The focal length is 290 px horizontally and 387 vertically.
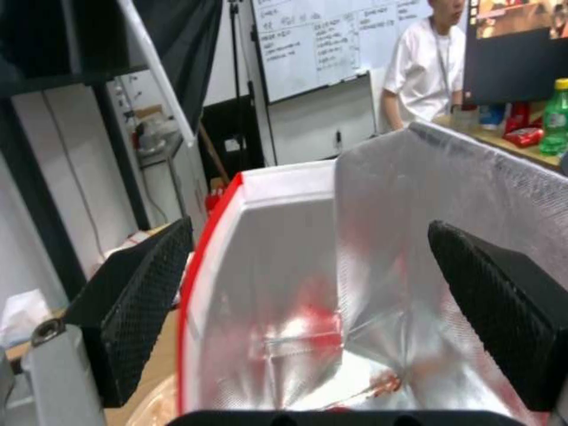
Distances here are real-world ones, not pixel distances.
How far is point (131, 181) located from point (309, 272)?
1.080 meters

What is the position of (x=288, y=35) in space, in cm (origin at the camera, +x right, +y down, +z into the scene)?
(2.0, -100.6, 215.1)

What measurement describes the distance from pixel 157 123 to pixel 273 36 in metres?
0.983

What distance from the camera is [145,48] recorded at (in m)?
0.936

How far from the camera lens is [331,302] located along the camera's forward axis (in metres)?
0.374

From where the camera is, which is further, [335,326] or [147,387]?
[147,387]

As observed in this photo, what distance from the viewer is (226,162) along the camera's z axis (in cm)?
260.4

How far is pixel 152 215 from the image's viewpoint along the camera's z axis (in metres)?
1.461

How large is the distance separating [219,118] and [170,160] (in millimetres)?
950

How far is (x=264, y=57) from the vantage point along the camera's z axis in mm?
2171

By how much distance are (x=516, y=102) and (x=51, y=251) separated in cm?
142.2

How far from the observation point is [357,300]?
0.371 meters

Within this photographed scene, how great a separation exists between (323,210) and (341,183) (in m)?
0.030

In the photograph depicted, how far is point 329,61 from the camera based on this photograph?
226.2 cm

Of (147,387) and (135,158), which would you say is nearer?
(147,387)

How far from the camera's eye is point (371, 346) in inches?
15.33

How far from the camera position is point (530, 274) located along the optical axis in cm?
8.1

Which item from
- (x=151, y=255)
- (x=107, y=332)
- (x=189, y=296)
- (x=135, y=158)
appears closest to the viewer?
(x=107, y=332)

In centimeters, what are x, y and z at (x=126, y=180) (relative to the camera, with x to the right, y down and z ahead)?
(-65.4, -10.2, 117.4)

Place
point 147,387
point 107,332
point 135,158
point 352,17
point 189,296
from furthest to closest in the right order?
1. point 352,17
2. point 135,158
3. point 147,387
4. point 189,296
5. point 107,332

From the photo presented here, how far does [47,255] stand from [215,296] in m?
0.719

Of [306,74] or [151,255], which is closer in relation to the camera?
[151,255]

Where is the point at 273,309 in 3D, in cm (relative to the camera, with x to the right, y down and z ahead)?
(-1.5, 8.8, 35.4)
